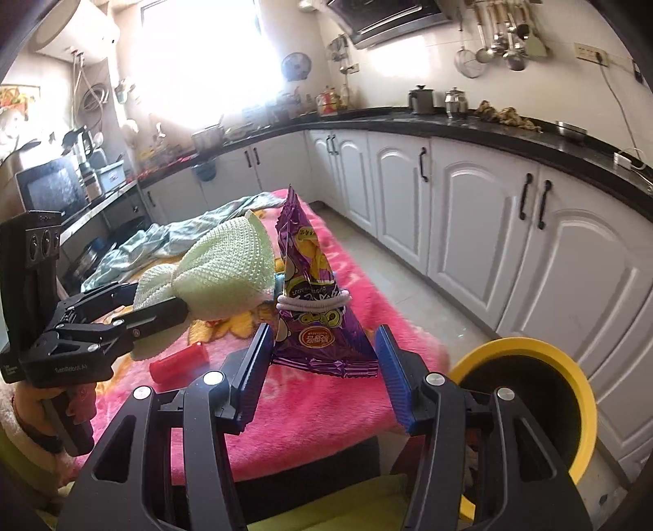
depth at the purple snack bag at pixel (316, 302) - 10.3 cm
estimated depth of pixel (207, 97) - 161.1 cm
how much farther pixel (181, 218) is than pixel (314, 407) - 134.9 cm
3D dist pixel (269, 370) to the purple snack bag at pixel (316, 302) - 22.0 cm
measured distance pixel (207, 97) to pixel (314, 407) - 234.9 cm
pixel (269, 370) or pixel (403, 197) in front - pixel (269, 370)
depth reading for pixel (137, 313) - 11.9 cm
